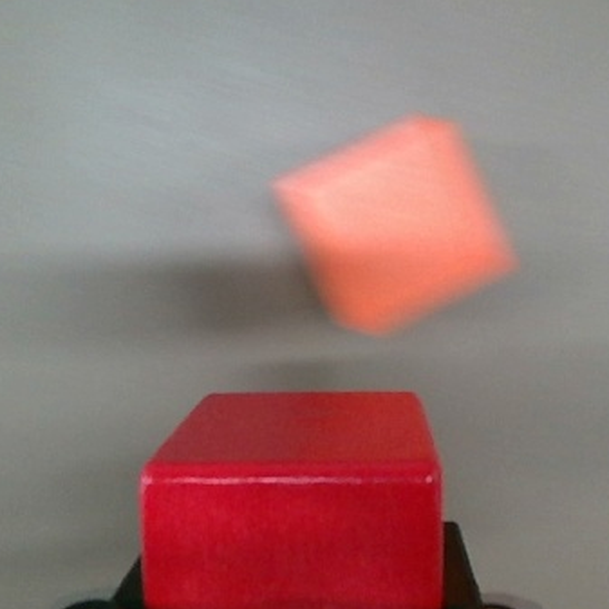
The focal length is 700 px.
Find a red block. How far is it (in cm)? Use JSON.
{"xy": [293, 517], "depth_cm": 11.4}
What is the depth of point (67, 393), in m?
0.252
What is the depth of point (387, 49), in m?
0.251
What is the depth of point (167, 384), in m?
0.257
